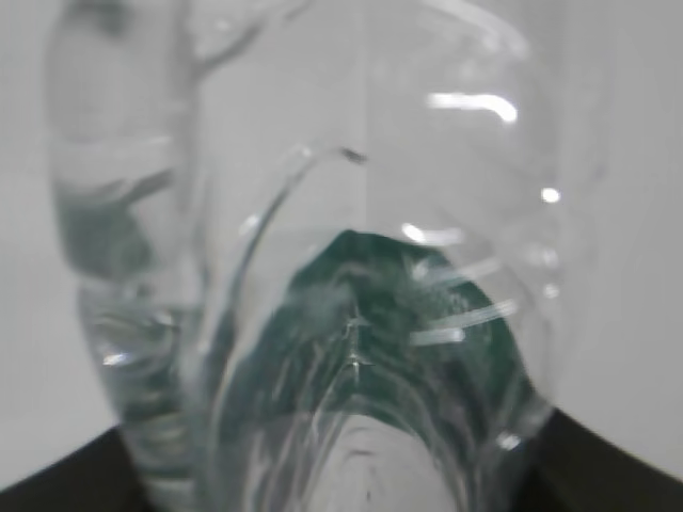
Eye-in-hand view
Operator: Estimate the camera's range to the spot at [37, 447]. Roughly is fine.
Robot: About 28 cm from the camera.
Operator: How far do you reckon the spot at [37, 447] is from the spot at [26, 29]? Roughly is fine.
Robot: That's roughly 21 cm.
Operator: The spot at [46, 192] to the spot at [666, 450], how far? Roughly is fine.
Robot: I get 35 cm.
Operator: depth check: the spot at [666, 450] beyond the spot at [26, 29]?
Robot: Yes.
